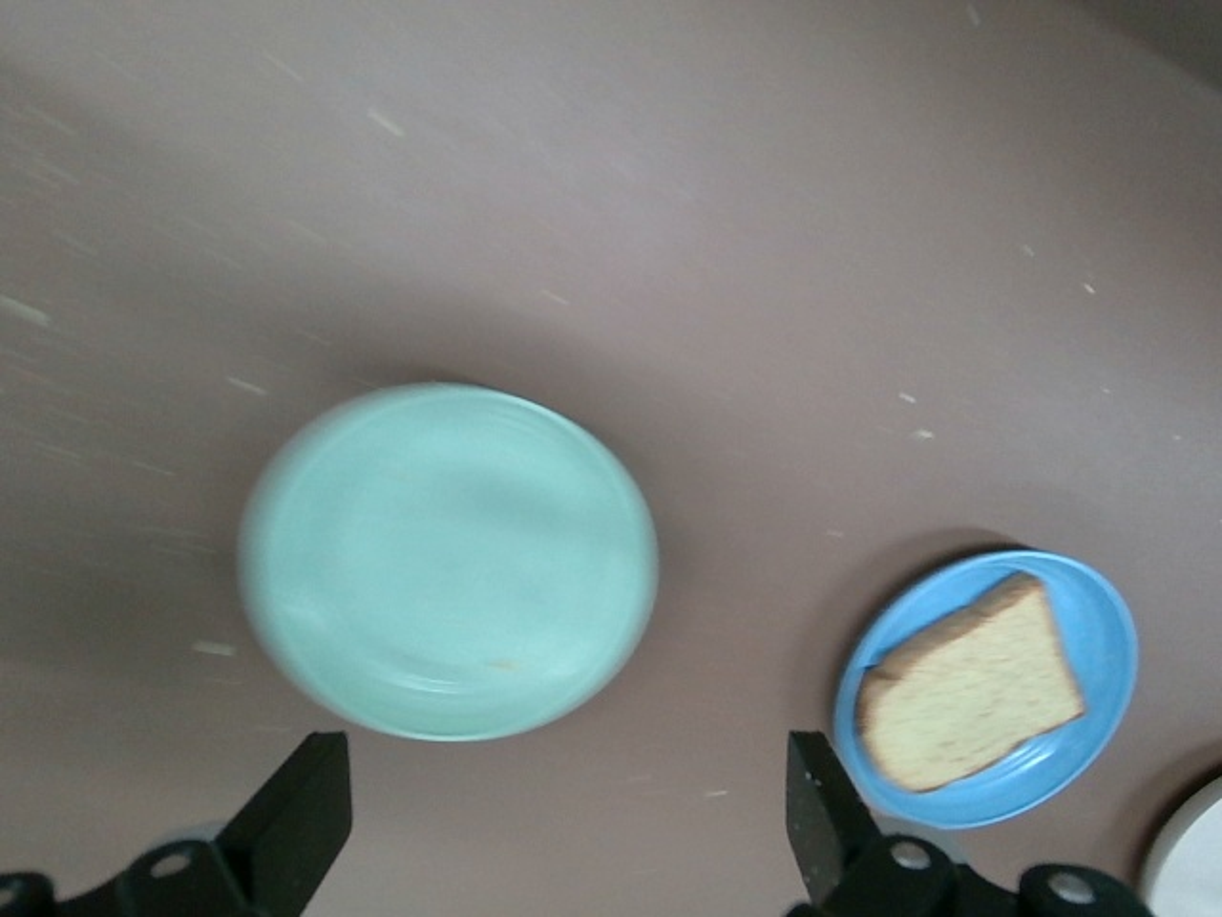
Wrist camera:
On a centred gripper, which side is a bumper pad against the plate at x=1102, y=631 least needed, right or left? Left
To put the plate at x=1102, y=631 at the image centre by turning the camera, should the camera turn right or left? Right
